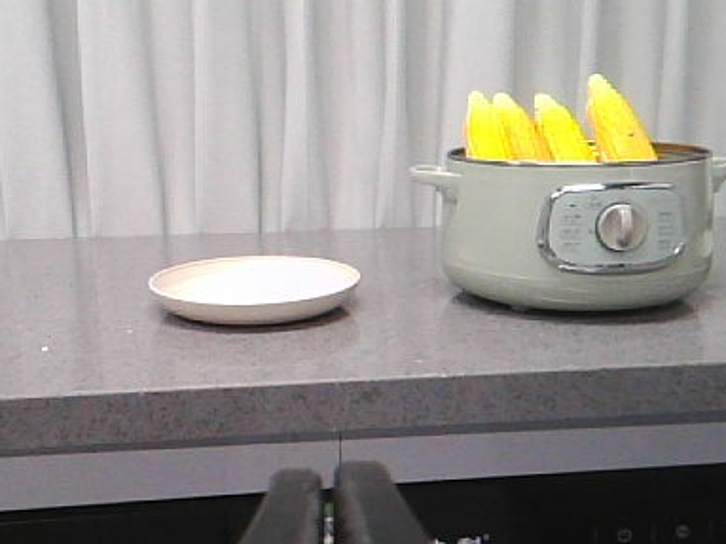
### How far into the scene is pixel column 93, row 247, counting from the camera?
about 1.201 meters

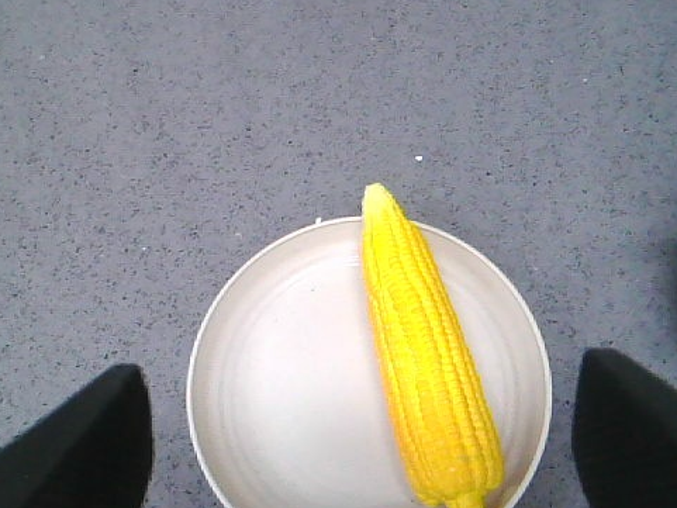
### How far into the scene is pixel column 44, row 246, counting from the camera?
about 0.467 meters

